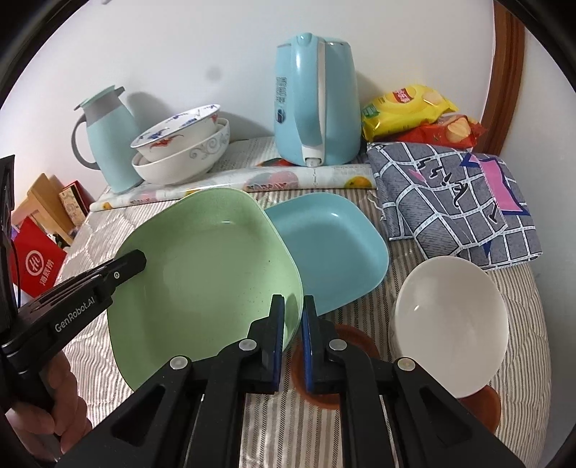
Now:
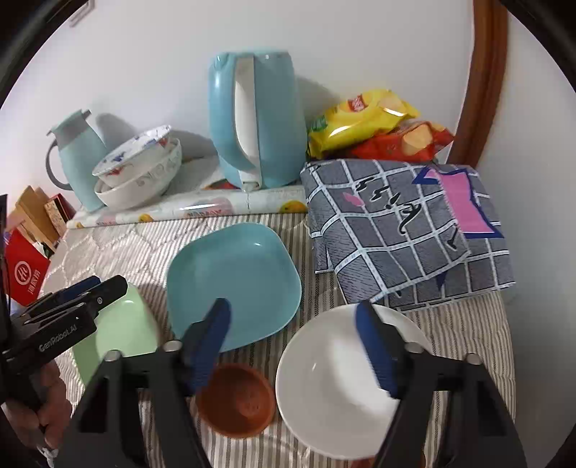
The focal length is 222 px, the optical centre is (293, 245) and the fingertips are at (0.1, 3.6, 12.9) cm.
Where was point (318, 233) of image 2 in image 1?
[390, 203]
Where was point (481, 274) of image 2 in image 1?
[516, 244]
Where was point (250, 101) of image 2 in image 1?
[322, 81]
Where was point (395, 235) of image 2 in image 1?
[452, 207]
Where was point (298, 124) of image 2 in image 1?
[356, 108]
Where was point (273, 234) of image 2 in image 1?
[350, 204]
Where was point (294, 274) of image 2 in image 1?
[379, 240]
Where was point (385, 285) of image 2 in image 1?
[461, 242]
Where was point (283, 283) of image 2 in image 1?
[365, 250]
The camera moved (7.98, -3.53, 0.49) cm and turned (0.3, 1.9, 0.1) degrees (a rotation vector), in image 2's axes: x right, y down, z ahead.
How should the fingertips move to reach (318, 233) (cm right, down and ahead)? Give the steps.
Match in image 1: (390, 203)
Lens distortion: too large to triangulate
Depth by eye ≈ 24.4 cm
Right of the camera = (x - centre x) · depth / focal length = (318 - 293) · 24.4 / 222 = 2.7 cm
Down from the camera = (y - centre y) · depth / focal length = (233 - 245) · 24.4 / 222 = -1.3 cm
Offset = (right, down, depth) - fingertips = (2.7, -1.3, 24.4) - (0.1, 3.6, 12.9) = (2.6, -4.9, 11.5) cm
Between the fingers? no
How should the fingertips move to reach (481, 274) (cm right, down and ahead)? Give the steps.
Match in image 1: (516, 244)
Lens distortion: too large to triangulate
Depth by eye ≈ 19.5 cm
Right of the camera ≈ 22.8 cm
Down from the camera ≈ 3.4 cm
Offset = (right, down, depth) - fingertips = (22.8, 3.4, 19.5) - (0.1, 3.6, 12.9) = (22.7, -0.2, 6.6) cm
Between the fingers? no
